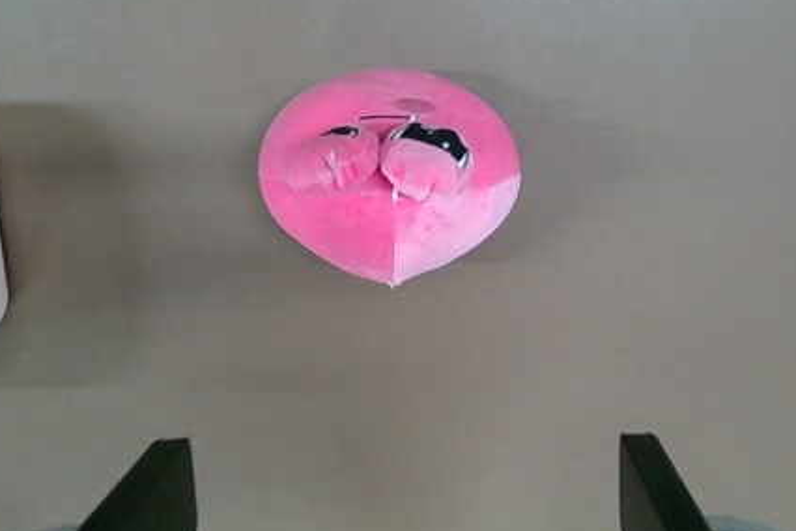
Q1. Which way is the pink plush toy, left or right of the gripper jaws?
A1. left

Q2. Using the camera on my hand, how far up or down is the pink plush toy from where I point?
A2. up: 3.9 centimetres

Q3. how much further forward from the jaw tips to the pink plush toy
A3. 27.2 centimetres

